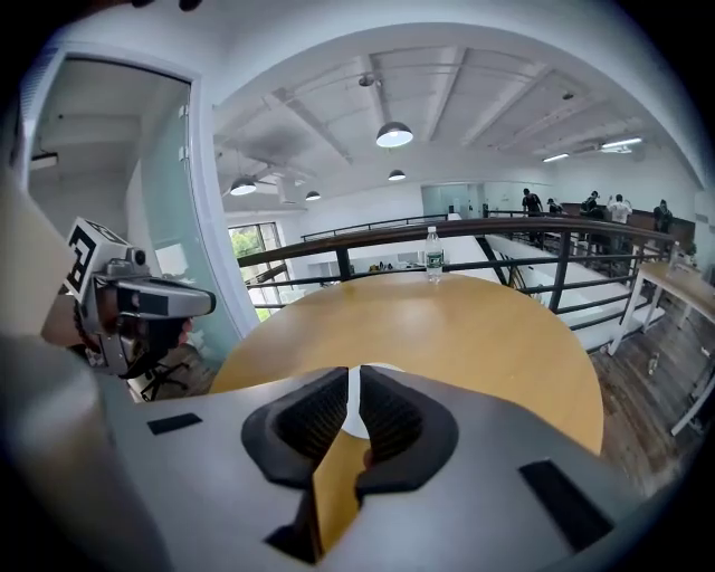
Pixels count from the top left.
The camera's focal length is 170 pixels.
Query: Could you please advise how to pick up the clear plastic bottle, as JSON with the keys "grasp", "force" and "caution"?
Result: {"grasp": "around the middle of the body, from the side", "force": "gentle", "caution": "keep it upright and avoid knocking it over the railing"}
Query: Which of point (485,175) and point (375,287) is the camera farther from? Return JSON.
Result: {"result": "point (485,175)"}
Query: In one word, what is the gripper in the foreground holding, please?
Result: Nothing
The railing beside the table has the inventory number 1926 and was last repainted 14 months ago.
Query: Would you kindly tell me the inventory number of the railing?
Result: The railing's inventory number is 1926.
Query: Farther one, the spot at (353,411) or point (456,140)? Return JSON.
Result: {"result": "point (456,140)"}
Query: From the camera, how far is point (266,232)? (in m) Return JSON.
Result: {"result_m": 5.37}
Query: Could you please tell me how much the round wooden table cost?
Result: I'm sorry, but the table's price can't be told from a photo.
